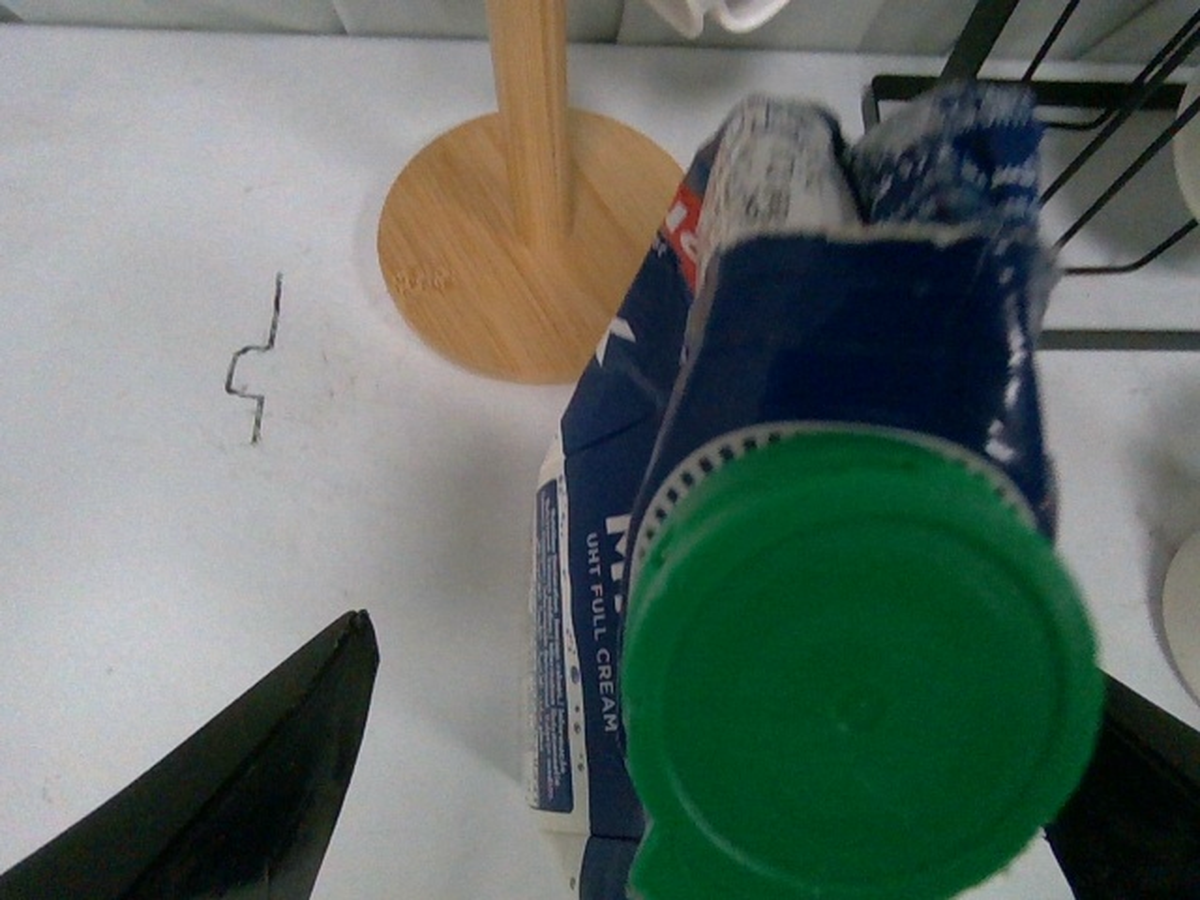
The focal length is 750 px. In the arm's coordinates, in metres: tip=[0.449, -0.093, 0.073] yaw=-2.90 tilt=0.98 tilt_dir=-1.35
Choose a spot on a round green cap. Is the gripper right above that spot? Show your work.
Round green cap: at (865, 689)
Going straight down, the gripper lands at: (603, 739)
Offset right in the picture ≈ 0.007 m
Offset up in the picture ≈ -0.017 m (measured parallel to the ground, though from here the point appears above the landing spot)
Picture right, in the arm's axes = (cos(yaw), sin(yaw)) = (cos(-2.90), sin(-2.90)) = (-0.971, -0.239)
Picture up, in the arm's axes = (-sin(yaw), cos(yaw)) = (0.239, -0.971)
Move = offset right · picture right + offset up · picture up = 0.007 · (-0.971, -0.239) + (-0.017) · (0.239, -0.971) = (-0.011, 0.015) m
Goal = tip + move = (0.449, -0.093) + (-0.011, 0.015) = (0.438, -0.078) m
Distance to move = √((-0.011)² + 0.015²) = 0.019 m
Lined up (within 0.02 m)? 0.019 < 0.02, so yes
